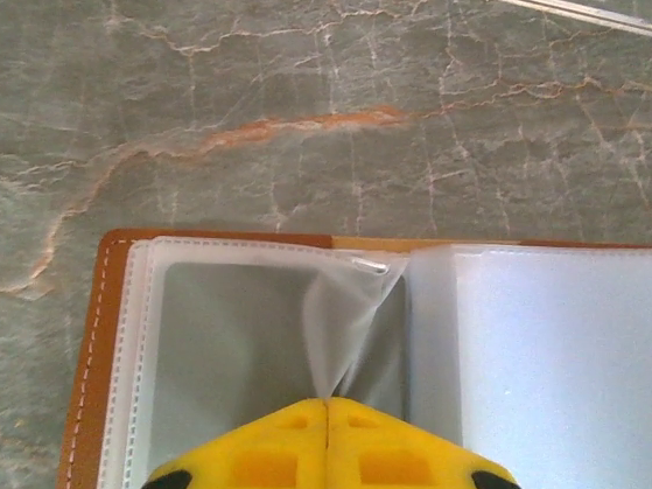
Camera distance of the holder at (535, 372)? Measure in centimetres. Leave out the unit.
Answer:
8.9
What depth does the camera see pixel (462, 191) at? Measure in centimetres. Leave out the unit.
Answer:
11.4
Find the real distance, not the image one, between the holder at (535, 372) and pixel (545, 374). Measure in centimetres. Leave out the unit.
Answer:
0.2
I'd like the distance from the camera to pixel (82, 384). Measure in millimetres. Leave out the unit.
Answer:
108
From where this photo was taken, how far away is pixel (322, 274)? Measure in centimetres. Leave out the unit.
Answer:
10.5
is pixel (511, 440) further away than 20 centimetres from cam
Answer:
Nope.
